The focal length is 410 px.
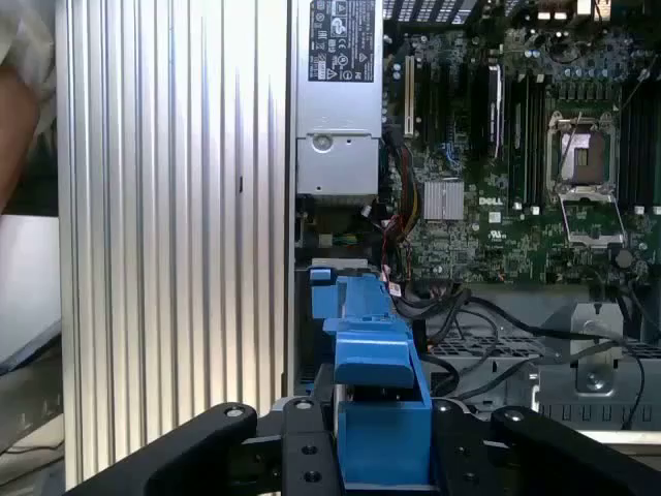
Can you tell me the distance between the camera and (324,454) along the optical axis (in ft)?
0.285

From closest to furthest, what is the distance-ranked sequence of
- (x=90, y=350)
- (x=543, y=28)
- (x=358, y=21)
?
(x=358, y=21) → (x=543, y=28) → (x=90, y=350)

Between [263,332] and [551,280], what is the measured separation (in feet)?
1.096

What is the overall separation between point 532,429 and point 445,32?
1.509 feet

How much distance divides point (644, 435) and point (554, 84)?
0.357m

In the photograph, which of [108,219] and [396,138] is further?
[108,219]

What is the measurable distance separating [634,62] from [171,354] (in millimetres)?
621

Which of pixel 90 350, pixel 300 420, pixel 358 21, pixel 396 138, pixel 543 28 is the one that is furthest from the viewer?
pixel 90 350

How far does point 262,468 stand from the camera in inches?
3.99

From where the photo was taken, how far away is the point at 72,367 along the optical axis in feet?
1.553

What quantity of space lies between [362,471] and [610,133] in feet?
1.663

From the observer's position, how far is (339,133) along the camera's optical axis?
0.310 metres

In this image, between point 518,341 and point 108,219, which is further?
point 108,219

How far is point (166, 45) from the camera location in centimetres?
46.7

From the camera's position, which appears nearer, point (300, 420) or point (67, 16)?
point (300, 420)

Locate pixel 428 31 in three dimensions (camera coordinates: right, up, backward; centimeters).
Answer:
(10.8, 24.4, -44.6)

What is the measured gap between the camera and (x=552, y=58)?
0.442 m

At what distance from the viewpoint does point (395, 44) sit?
443mm

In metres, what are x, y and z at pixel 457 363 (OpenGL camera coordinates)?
(0.121, -0.104, -0.387)

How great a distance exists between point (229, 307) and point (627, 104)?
19.85 inches

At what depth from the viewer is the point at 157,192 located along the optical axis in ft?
1.544

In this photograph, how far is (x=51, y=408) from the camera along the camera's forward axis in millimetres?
489

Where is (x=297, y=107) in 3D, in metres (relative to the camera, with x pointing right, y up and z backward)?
(-0.024, 0.110, -0.308)
